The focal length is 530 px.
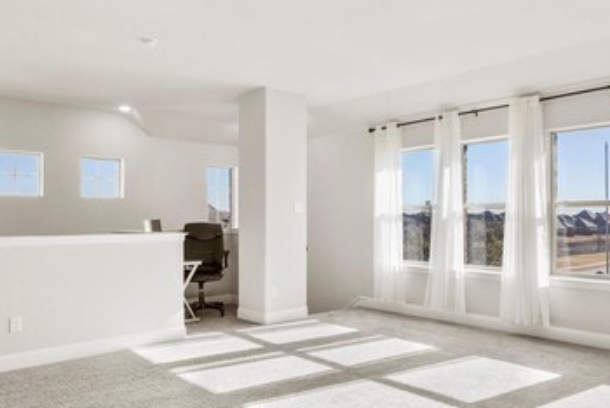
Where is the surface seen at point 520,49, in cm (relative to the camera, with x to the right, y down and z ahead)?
(184, -131, 447)

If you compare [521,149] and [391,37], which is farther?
[521,149]

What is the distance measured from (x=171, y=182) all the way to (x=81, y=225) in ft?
4.70

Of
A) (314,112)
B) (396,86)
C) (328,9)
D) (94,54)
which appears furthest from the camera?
(314,112)

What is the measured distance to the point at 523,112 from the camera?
211 inches

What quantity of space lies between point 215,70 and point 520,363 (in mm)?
3893

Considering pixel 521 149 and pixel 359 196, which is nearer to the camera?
pixel 521 149

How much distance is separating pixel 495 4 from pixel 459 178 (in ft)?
8.95

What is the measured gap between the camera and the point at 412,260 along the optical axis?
22.6ft

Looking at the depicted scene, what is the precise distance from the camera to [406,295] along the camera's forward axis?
6594mm

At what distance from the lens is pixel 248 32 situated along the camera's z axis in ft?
13.8

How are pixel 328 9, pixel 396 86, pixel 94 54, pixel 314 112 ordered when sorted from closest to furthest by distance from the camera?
pixel 328 9
pixel 94 54
pixel 396 86
pixel 314 112

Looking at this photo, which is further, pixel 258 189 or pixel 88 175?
pixel 88 175

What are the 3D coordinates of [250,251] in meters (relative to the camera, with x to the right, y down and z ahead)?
(-0.62, 0.56, 6.11)

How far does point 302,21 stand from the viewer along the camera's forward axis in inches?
157

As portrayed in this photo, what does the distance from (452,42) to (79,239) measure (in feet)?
11.8

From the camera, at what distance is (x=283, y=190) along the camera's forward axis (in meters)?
6.06

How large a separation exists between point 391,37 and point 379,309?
3.77 meters

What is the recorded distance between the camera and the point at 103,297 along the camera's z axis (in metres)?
4.79

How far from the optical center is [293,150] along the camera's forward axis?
6.18 meters

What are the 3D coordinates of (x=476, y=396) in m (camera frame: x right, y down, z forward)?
(1.16, 1.30, 3.46)

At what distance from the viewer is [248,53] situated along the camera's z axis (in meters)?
4.74

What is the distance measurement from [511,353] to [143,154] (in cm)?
569
